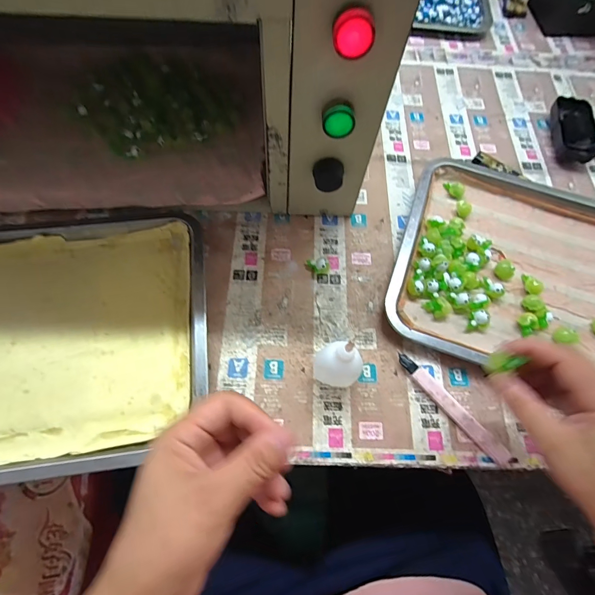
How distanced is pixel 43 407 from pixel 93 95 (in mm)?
395

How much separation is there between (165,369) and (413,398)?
0.249 metres

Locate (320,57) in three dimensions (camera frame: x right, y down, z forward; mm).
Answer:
(17, -177, 252)

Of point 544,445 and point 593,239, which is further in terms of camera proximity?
point 593,239

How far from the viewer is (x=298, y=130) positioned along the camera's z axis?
0.314 m

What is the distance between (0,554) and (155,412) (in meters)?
0.414

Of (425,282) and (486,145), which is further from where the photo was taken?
(486,145)

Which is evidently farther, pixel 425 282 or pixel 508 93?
pixel 508 93

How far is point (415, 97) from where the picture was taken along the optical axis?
0.516 metres

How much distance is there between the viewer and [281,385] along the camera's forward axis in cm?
34.2

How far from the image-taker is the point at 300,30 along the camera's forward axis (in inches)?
9.31

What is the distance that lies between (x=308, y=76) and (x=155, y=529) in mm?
316

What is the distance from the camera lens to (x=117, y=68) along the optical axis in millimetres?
464

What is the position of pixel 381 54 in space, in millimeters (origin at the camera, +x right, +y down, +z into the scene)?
(62, -178, 251)

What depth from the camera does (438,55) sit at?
1.810ft

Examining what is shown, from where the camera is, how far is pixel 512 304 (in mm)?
390

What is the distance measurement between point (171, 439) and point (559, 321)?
1.334 ft

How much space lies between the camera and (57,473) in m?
0.286

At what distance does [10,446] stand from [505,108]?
73.3 centimetres

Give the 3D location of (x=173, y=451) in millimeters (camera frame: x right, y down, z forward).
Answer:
(-71, 89, 197)

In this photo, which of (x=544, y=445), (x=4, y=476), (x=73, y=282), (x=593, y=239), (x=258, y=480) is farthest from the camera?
(x=593, y=239)

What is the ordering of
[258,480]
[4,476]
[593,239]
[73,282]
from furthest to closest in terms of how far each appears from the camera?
[593,239] > [73,282] > [4,476] > [258,480]

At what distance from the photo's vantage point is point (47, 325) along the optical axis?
0.357m
